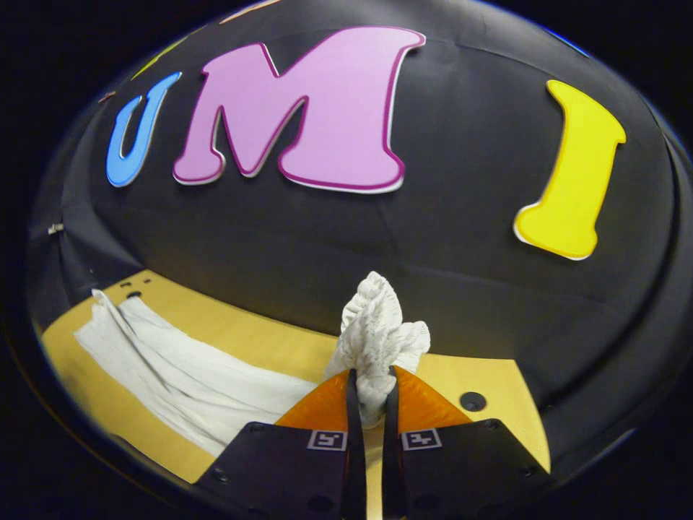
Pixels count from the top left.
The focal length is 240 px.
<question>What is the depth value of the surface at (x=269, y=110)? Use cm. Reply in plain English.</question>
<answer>The surface at (x=269, y=110) appears at a camera distance of 24.4 centimetres.</answer>
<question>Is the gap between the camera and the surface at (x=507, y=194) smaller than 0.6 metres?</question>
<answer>Yes.</answer>
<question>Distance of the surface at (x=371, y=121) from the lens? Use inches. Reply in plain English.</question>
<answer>The surface at (x=371, y=121) sits 9.4 inches from the camera.</answer>
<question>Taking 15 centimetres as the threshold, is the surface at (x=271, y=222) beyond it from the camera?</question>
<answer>Yes.</answer>
